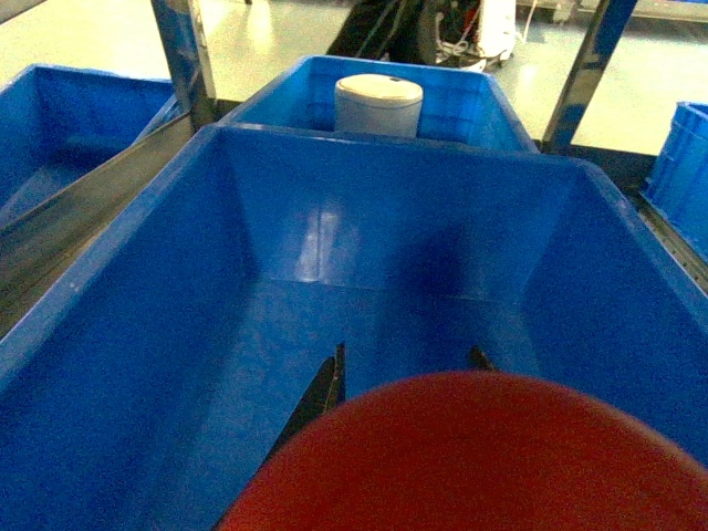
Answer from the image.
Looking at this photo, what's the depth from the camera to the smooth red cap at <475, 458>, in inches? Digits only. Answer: 2.2
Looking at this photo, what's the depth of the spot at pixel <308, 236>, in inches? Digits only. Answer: 18.2
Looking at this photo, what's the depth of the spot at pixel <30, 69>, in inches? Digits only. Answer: 35.9
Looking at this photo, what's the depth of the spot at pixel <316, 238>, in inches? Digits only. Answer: 18.3
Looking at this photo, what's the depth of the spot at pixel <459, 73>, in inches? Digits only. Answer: 29.7
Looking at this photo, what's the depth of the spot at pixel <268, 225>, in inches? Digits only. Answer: 18.0
